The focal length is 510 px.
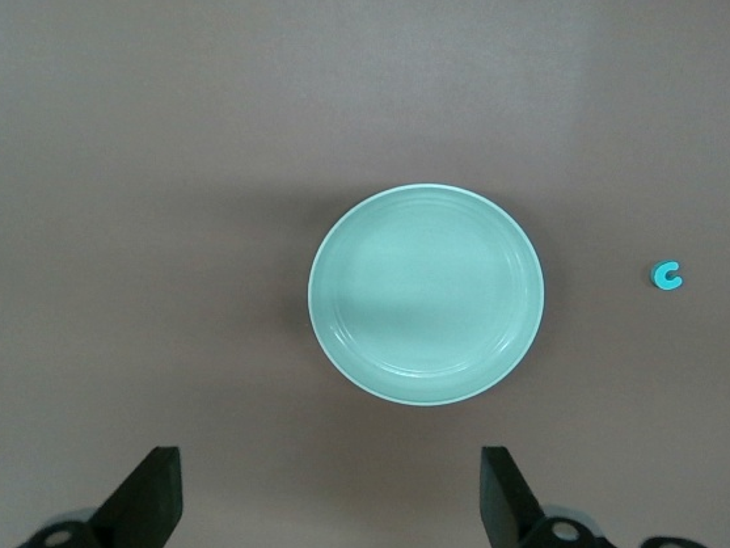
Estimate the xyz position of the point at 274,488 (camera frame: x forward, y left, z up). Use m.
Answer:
(0.523, 0.093, -0.220)

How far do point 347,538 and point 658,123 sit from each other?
490 mm

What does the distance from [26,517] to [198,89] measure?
0.496 meters

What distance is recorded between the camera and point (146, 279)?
18.34 inches

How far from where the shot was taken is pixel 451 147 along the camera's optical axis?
0.417 metres

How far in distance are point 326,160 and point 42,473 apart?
44.9cm

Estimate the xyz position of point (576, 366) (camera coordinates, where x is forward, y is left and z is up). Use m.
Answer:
(0.465, -0.193, -0.085)

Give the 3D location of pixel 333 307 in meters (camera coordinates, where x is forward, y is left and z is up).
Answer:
(0.449, 0.028, -0.029)

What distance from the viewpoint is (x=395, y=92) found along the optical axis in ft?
1.335

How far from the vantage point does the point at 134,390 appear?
500 mm

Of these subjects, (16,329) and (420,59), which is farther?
(16,329)

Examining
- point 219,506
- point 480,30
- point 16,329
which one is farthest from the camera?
point 219,506

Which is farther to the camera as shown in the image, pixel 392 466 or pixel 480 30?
pixel 392 466

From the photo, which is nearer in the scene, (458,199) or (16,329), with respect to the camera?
(458,199)

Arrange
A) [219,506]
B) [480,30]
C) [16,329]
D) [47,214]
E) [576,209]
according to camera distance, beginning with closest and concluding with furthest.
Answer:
[480,30]
[576,209]
[47,214]
[16,329]
[219,506]

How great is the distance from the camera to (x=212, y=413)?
50.2 centimetres

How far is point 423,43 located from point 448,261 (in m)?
0.178

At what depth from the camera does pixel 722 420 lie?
47.1 cm

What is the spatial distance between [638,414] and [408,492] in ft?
0.768

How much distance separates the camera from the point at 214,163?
431 millimetres

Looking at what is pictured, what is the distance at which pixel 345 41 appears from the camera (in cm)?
39.8

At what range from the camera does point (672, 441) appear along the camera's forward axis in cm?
48.1

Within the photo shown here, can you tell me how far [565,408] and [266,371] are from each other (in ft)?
0.933
